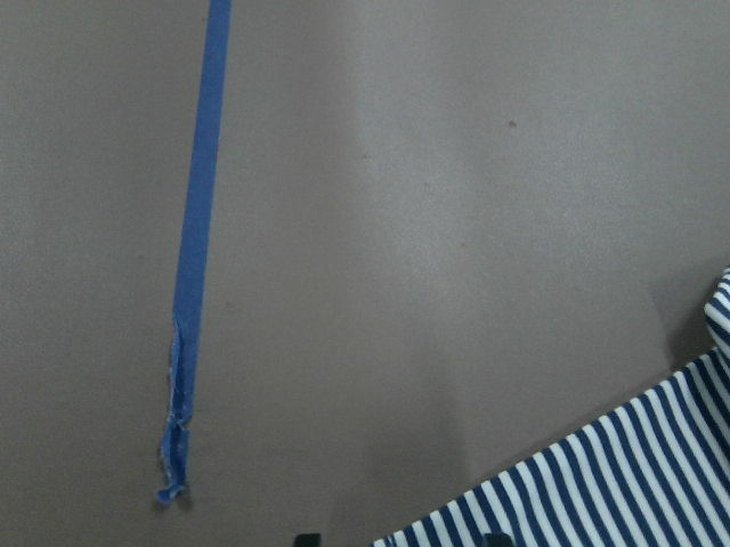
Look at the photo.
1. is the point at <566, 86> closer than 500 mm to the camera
Yes
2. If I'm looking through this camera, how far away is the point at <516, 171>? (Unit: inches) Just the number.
8.2
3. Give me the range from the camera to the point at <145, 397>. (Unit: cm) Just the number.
17.4
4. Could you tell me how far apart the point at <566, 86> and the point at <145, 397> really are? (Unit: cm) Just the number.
20.3
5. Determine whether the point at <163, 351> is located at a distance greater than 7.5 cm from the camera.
Yes
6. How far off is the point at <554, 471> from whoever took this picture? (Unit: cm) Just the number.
16.8
